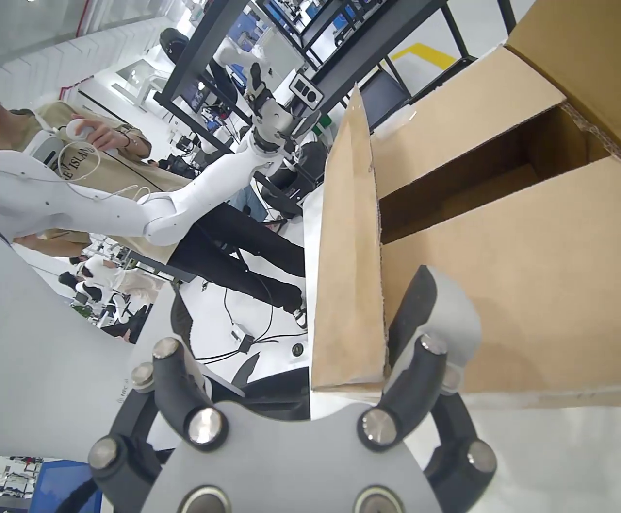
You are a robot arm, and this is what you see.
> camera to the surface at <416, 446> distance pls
26.0cm.
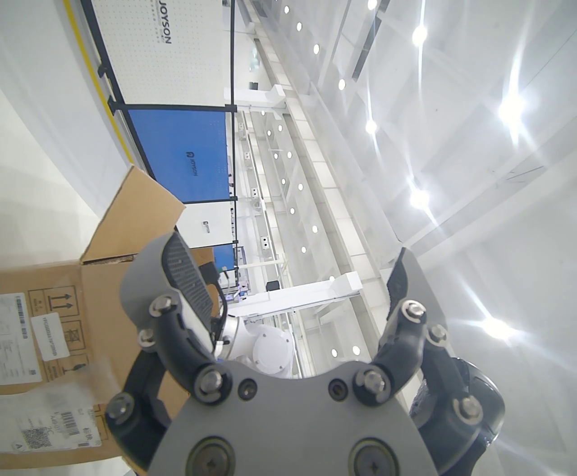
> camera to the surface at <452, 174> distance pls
524.0cm.
